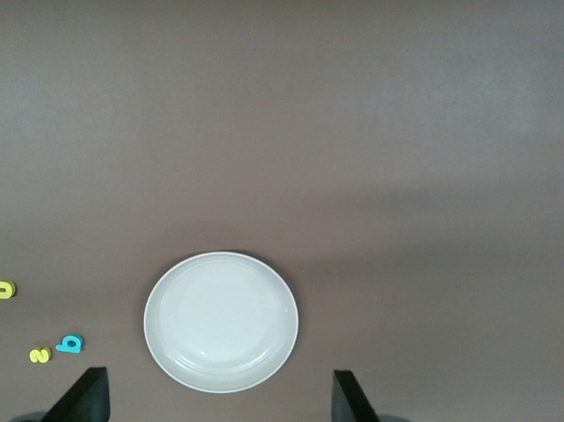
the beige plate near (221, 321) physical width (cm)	20
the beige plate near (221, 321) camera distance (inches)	20
